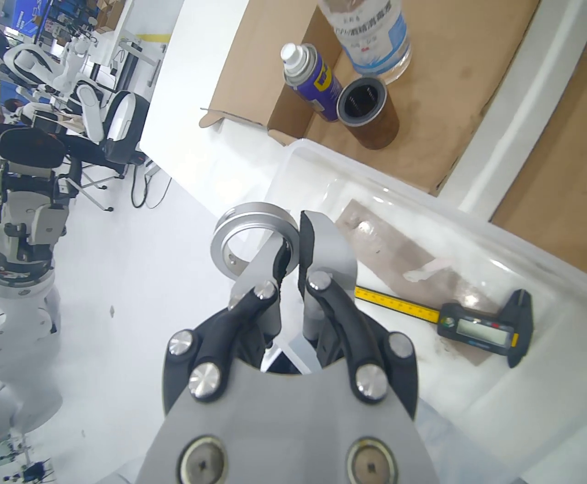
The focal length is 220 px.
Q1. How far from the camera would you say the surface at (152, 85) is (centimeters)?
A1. 234.6

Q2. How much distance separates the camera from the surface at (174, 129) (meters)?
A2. 0.563

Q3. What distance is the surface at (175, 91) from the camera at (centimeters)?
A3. 57.3

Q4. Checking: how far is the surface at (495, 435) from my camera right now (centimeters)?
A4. 19.2

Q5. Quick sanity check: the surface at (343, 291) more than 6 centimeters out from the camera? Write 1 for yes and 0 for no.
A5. 1

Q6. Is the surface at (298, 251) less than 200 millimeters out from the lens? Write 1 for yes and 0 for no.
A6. 1

